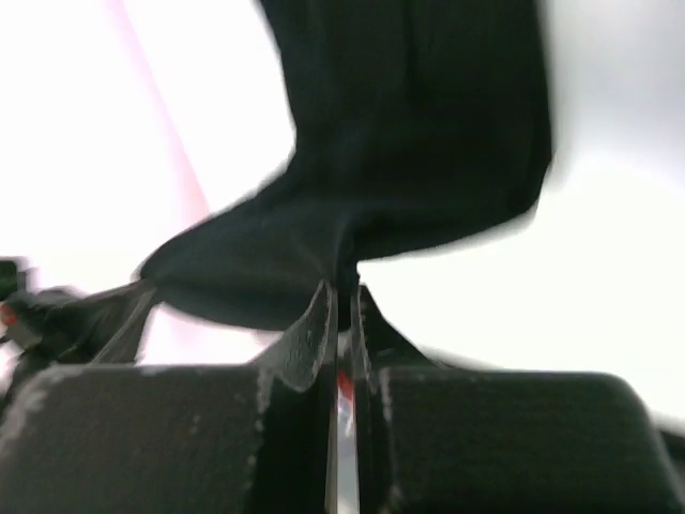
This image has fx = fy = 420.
Input: distance camera point [652, 335]
[1] 463 mm
[2] 899 mm
[3] 238 mm
Output: 3
Input: Roughly how far is point [186, 144] from point [126, 25] in the actual scene?
[1] 207 mm
[2] 114 mm
Output: 1
Input: Compare point [395, 323] with point [615, 70]: which one is closer to the camera?
[1] point [615, 70]
[2] point [395, 323]
Output: 1
Input: depth of point [126, 25]
[1] 664 mm
[2] 429 mm
[3] 277 mm
Output: 1
